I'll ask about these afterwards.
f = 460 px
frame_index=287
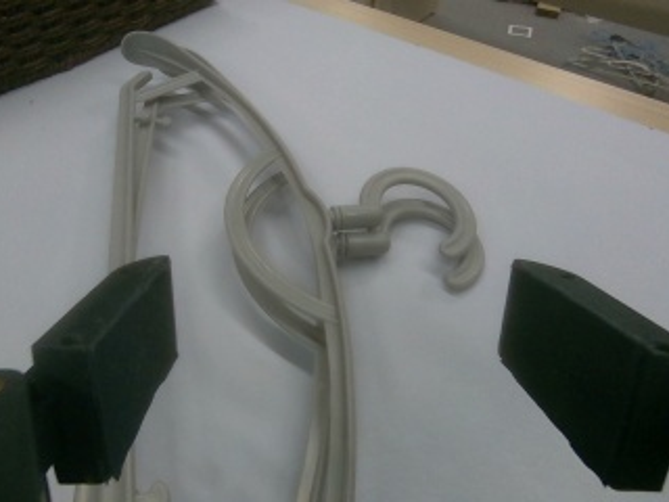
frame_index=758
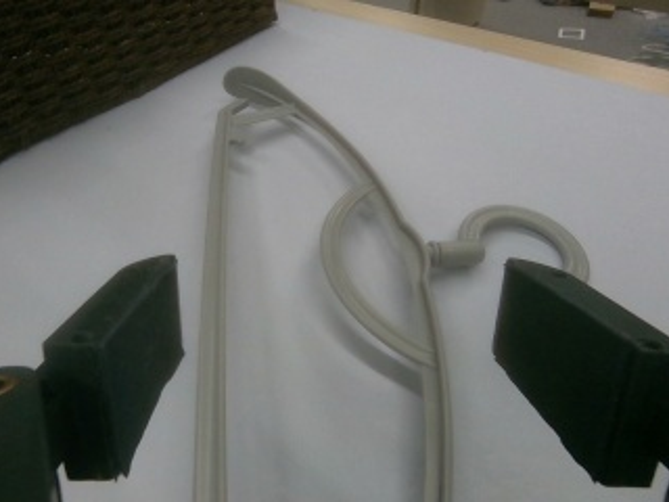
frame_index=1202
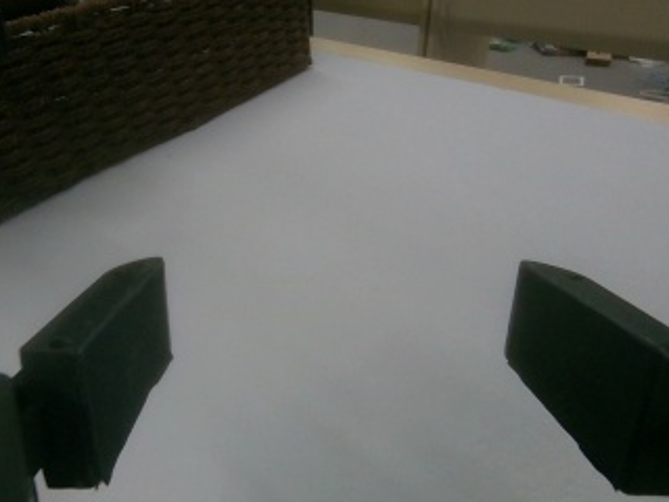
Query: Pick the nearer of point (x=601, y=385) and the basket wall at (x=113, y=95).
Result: Point (x=601, y=385).
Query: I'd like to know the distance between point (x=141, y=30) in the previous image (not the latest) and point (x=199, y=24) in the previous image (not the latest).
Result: ~2.4 in.
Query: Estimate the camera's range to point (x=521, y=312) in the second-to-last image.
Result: ~3.7 in.
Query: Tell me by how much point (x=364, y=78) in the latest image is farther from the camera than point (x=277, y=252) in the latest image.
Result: ~8.3 in.
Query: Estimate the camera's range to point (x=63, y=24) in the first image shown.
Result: ~13.3 in.
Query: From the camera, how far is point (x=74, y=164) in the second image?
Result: ~12.0 in.
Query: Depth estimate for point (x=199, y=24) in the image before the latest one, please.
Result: ~15.6 in.
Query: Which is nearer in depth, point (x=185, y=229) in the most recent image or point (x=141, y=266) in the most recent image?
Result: Point (x=141, y=266) in the most recent image.
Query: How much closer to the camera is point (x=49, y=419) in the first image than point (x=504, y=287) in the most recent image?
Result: 7.7 in.
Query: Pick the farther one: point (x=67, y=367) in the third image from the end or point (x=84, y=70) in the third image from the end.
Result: Point (x=84, y=70) in the third image from the end.
